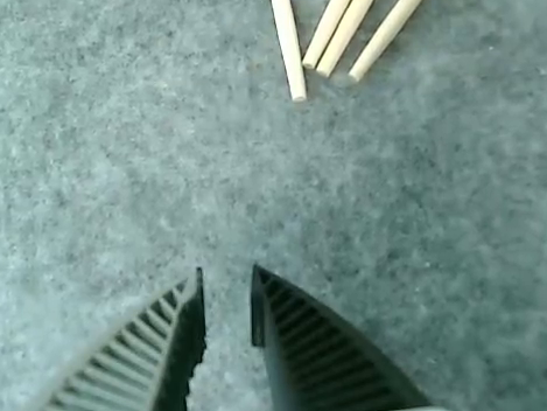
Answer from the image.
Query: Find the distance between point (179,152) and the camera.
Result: 5.5 inches.
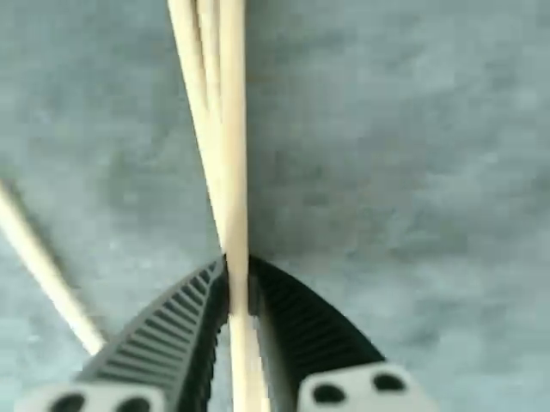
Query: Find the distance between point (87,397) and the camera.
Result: 2.8 inches.
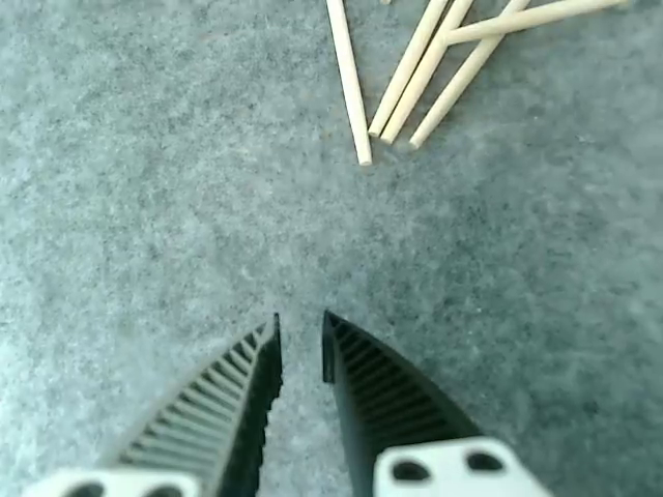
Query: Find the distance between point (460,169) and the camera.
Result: 5.2 inches.
